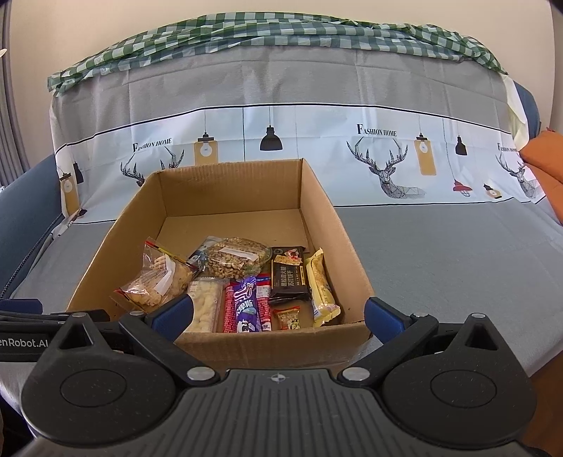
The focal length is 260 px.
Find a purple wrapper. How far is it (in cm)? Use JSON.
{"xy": [247, 316], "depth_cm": 27.2}
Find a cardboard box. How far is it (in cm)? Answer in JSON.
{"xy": [274, 204], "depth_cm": 50.6}
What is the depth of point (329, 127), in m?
0.652
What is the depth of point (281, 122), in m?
0.643
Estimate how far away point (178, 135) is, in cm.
61.2
